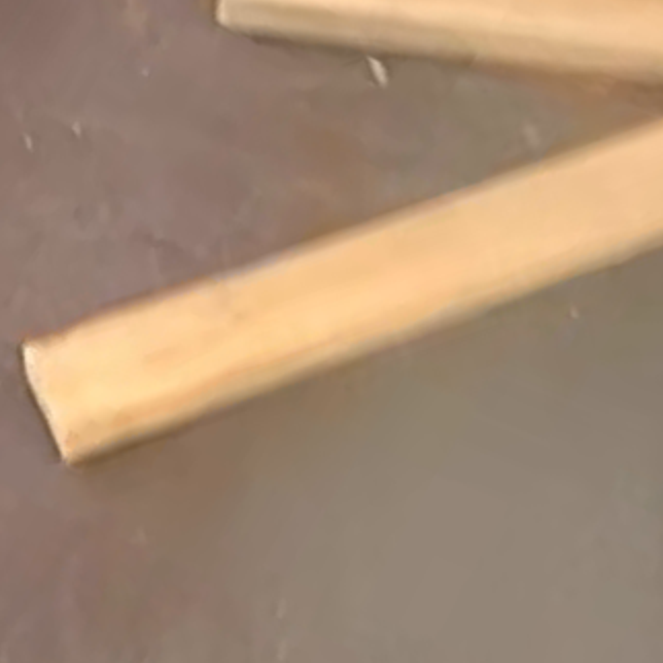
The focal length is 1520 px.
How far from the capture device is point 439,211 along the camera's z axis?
590 mm

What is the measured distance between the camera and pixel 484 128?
0.638 m

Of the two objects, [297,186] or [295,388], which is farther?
[297,186]

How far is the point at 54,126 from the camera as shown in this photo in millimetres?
627

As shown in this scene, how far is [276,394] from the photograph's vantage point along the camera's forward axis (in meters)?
0.566

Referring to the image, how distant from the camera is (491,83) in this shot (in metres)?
0.648

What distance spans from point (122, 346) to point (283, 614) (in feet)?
0.358

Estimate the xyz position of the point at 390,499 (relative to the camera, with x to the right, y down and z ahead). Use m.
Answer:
(0.021, 0.060, 0.548)

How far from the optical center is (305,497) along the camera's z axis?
545 mm

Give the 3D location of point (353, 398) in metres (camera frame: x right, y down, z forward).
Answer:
(0.008, 0.025, 0.572)

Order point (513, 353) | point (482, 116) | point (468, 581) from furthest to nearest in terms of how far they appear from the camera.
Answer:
point (482, 116)
point (513, 353)
point (468, 581)

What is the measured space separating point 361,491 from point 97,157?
183mm

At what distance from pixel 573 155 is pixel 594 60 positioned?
6.2cm

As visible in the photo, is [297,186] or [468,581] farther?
[297,186]

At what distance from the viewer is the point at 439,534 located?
0.541 m

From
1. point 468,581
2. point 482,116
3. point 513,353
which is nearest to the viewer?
point 468,581

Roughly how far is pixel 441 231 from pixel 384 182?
0.174ft

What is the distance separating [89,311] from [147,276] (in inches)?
1.08

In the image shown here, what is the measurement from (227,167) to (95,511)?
0.170m

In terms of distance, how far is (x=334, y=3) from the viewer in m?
0.644

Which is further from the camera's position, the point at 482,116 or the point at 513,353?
the point at 482,116

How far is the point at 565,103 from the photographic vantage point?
0.646m

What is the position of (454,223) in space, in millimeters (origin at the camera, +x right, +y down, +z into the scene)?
(46, -41, 587)
